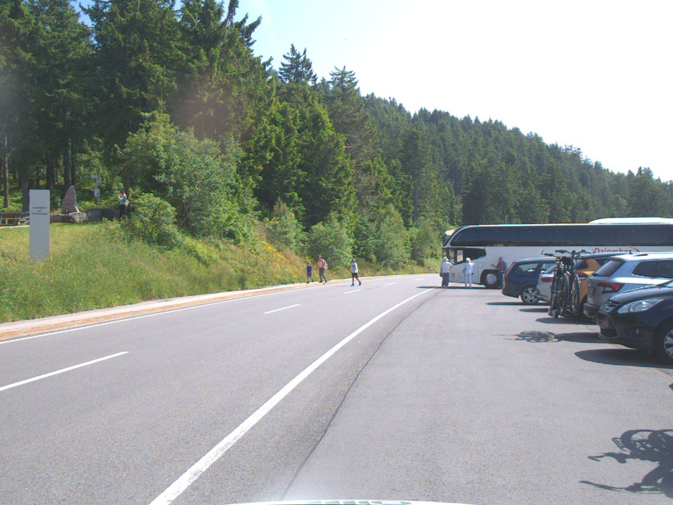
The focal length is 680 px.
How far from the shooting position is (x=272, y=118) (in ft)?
211

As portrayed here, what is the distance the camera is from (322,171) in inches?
2658

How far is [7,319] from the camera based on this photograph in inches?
698

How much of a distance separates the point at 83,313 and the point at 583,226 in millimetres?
26537

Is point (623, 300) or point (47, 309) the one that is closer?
point (623, 300)

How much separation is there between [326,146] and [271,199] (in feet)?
27.0

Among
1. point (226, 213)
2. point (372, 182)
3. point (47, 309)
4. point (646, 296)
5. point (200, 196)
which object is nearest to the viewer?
point (646, 296)

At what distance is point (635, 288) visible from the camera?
35.3 ft

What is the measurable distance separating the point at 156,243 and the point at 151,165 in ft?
26.2

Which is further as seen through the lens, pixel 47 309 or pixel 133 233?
pixel 133 233

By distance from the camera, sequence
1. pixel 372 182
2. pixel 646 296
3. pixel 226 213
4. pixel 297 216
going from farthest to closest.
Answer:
pixel 372 182 → pixel 297 216 → pixel 226 213 → pixel 646 296

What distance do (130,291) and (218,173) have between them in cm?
1388

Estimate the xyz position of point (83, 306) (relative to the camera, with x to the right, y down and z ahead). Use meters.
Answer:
(-8.08, 1.65, 21.49)

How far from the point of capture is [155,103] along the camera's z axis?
44.0 meters

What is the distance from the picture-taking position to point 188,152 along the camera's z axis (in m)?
36.0

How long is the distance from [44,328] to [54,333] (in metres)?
0.51

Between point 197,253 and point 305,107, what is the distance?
136 ft

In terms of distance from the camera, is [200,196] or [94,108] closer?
[200,196]

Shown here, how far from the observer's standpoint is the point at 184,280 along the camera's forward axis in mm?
29299

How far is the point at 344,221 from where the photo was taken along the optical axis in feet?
214

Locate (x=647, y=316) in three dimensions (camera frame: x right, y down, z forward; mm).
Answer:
(4465, 880, 9867)

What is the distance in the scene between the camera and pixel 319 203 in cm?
6519

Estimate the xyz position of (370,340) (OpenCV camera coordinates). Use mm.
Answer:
(609, 1524, 12358)
